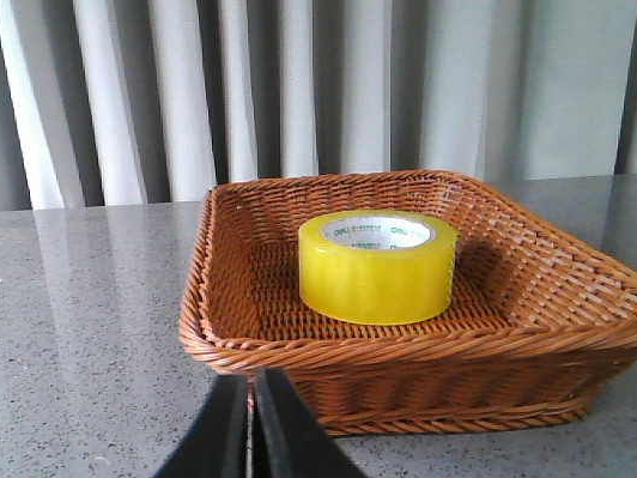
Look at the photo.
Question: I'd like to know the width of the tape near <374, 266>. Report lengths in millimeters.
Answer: The tape near <374, 266>: about 106 millimeters.

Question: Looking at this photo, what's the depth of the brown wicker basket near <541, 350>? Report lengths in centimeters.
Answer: It's 26.4 centimeters away.

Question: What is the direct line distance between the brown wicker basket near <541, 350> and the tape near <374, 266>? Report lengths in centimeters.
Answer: Straight line: 13.3 centimeters.

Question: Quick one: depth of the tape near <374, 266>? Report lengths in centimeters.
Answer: About 38.1 centimeters from the camera.

